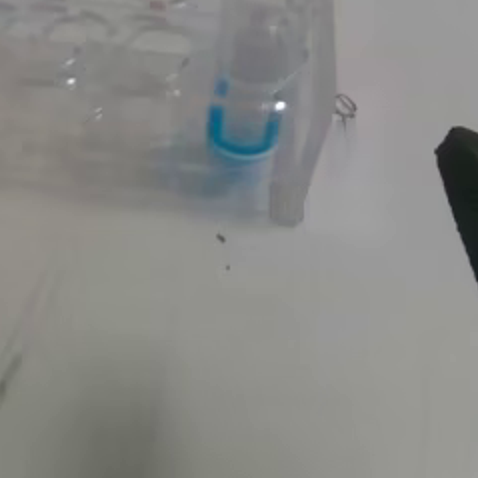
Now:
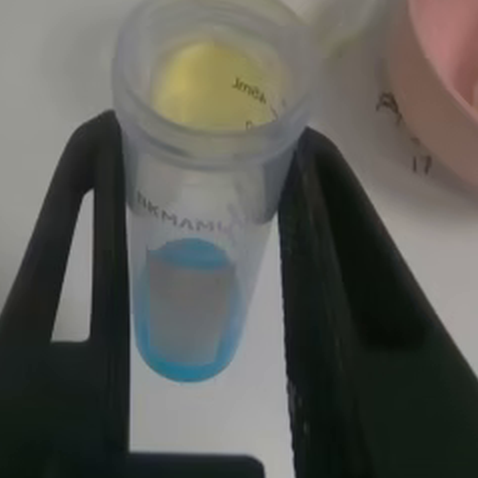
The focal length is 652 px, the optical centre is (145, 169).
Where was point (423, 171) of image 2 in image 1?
out of view
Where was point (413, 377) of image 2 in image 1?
on the gripper
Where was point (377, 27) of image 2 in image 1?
out of view
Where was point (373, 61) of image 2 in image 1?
out of view
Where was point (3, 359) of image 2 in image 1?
on the gripper
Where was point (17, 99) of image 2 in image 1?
out of view
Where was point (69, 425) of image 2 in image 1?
on the gripper
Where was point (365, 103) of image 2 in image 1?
out of view
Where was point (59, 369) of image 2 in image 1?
on the gripper
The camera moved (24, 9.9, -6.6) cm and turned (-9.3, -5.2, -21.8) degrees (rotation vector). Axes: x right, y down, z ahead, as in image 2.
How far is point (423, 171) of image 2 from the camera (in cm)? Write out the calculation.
Match in image 1: out of view, so can't triangulate
Estimated depth ≈ 32.3 cm
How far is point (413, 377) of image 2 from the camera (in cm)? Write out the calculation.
Match in image 1: it moves with the camera, so can't triangulate
Estimated depth ≈ 7.4 cm
